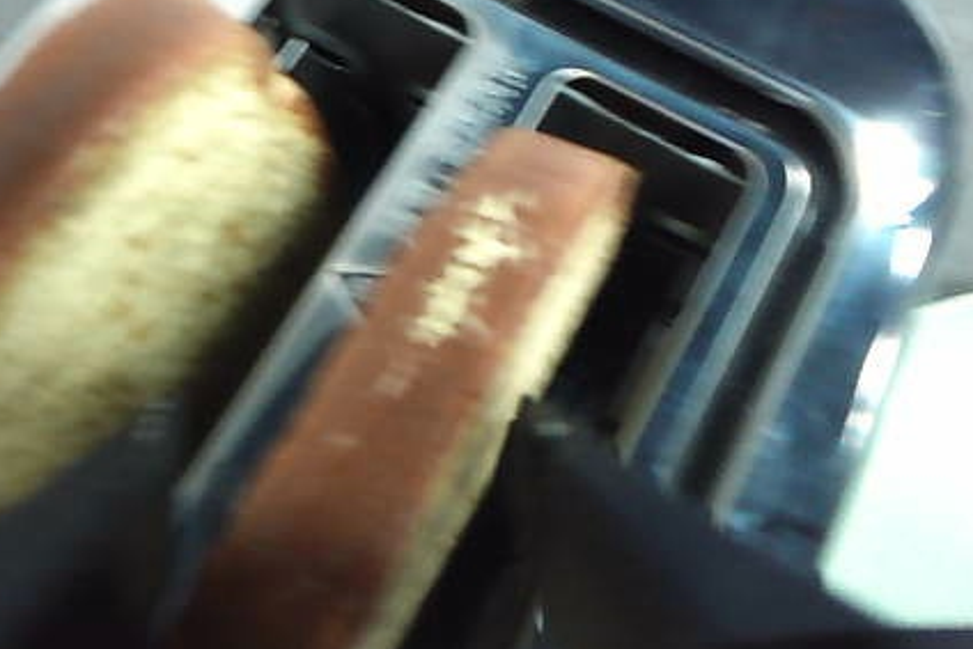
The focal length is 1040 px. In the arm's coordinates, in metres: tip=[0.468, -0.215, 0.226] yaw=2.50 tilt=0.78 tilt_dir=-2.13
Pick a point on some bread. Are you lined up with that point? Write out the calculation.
Bread: at (388, 452)
Where the gripper would land if it went straight down: (347, 431)
Gap right in the image: about 0.006 m
Gap up in the image: about -0.006 m
Image right, in the arm's axes = (cos(yaw), sin(yaw)) = (cos(2.50), sin(2.50)) = (-0.801, 0.598)
Image up, in the arm's axes = (-sin(yaw), cos(yaw)) = (-0.598, -0.801)
Move = gap right * image right + gap up * image up = 0.006 * (-0.801, 0.598) + (-0.006) * (-0.598, -0.801) = (-0.001, 0.008) m
New position = tip + move = (0.468, -0.215) + (-0.001, 0.008) = (0.467, -0.207) m
Length of the move = sqrt((-0.001)^2 + 0.008^2) = 0.008 m
Lined up (within 0.02 m)? 0.008 < 0.02, so yes
